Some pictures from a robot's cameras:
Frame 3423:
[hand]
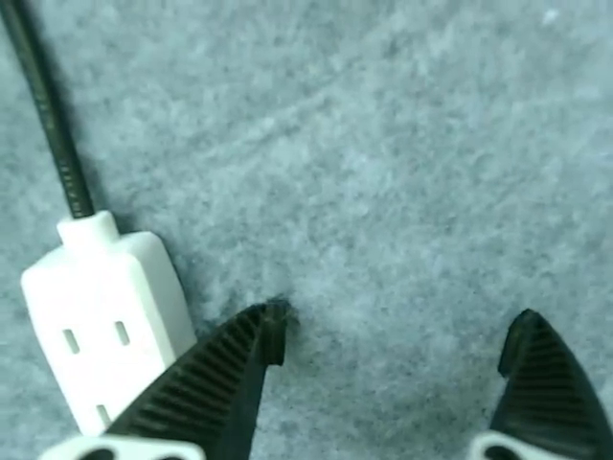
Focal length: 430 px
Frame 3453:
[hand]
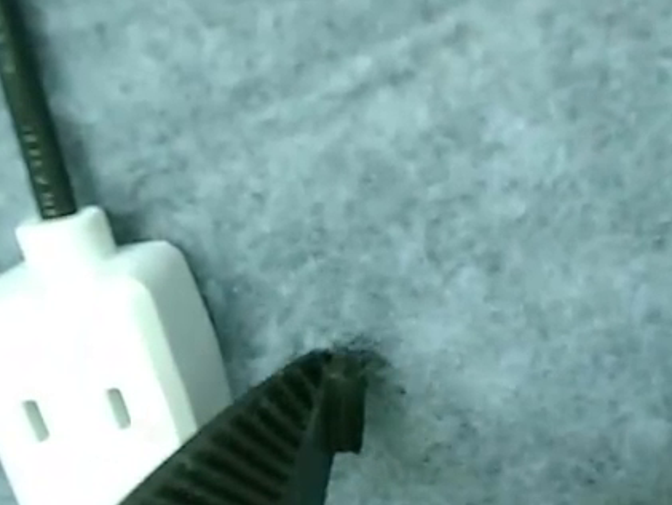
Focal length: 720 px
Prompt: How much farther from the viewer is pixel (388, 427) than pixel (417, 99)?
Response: 0.9 inches

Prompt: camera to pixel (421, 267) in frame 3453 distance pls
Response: 4.4 inches

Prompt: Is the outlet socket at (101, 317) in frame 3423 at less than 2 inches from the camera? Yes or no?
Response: no

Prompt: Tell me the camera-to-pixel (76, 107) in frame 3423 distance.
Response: 3.8 inches

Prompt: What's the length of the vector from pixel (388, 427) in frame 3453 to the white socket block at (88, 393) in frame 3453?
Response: 1.9 inches

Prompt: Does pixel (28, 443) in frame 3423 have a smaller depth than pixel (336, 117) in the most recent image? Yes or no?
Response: no

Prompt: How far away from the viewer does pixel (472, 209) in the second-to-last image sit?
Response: 4.2 inches

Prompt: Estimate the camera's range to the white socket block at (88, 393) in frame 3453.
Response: 4.4 inches

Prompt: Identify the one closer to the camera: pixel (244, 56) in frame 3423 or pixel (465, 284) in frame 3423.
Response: pixel (244, 56) in frame 3423

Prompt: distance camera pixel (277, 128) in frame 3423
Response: 3.9 inches

